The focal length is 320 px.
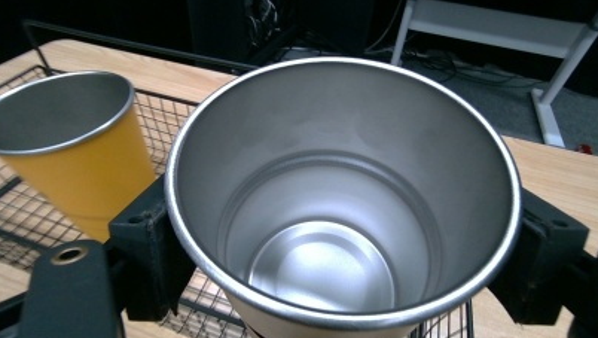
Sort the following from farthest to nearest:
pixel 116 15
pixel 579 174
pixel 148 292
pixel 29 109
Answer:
pixel 116 15 → pixel 579 174 → pixel 29 109 → pixel 148 292

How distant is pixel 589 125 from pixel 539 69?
442mm

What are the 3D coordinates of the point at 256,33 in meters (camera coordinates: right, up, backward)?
(-0.211, 0.675, -1.611)

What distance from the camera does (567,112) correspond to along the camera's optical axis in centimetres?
147.7

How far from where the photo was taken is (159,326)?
0.214m

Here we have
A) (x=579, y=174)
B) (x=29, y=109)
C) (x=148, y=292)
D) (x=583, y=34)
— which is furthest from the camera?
(x=583, y=34)

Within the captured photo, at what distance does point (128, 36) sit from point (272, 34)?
803 mm

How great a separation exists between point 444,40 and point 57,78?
2015 mm

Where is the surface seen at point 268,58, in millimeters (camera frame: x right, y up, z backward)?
(-161, 581, -1706)

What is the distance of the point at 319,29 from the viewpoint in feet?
5.671

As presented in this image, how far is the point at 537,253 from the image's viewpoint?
0.064 metres

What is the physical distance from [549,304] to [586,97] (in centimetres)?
207.4

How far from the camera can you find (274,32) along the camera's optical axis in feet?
5.682

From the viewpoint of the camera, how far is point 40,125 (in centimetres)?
21.9

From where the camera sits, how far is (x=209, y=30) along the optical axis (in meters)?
1.253

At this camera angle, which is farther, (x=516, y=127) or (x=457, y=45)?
(x=457, y=45)

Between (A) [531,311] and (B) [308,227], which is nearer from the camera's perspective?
(A) [531,311]

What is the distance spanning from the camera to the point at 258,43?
5.374 ft

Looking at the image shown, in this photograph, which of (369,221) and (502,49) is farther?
(502,49)

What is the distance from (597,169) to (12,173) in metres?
0.581

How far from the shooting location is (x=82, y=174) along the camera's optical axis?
0.611 ft

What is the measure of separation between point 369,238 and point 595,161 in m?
0.369

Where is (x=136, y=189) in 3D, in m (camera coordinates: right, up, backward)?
(-0.112, -0.014, -0.223)
